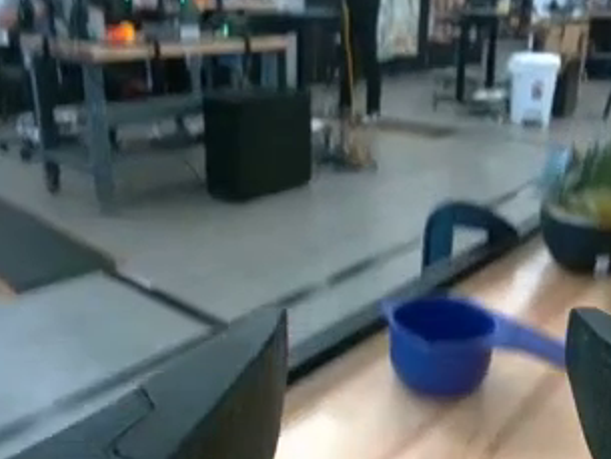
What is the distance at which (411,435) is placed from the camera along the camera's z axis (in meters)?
0.396

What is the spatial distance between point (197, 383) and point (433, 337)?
1.377 ft

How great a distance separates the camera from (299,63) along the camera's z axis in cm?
455.6

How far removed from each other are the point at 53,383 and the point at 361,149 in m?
3.022

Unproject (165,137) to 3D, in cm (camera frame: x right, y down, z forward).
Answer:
(-85.6, -57.2, 414.6)

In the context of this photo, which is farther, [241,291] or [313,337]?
[241,291]

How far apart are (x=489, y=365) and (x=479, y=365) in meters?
0.055

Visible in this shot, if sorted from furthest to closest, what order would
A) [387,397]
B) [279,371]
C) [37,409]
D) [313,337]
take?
1. [37,409]
2. [313,337]
3. [387,397]
4. [279,371]

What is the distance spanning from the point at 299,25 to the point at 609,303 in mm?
4320

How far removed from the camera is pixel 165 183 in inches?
165.12

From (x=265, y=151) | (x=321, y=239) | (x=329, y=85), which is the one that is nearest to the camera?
(x=321, y=239)

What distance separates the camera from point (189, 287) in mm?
2749

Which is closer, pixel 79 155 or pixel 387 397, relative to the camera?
pixel 387 397

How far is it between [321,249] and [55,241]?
4.190ft

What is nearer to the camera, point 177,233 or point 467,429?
point 467,429

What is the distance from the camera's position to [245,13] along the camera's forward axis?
445.5 cm

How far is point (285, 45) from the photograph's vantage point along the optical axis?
423.8cm

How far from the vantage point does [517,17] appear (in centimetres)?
598.3

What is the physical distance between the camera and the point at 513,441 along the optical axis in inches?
15.28

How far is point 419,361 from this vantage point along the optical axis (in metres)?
0.420

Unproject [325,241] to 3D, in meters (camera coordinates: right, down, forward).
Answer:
(0.109, 0.060, 3.260)

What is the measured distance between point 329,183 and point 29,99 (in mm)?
2573

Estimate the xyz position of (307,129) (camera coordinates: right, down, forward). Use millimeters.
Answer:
(23, -616, 4023)
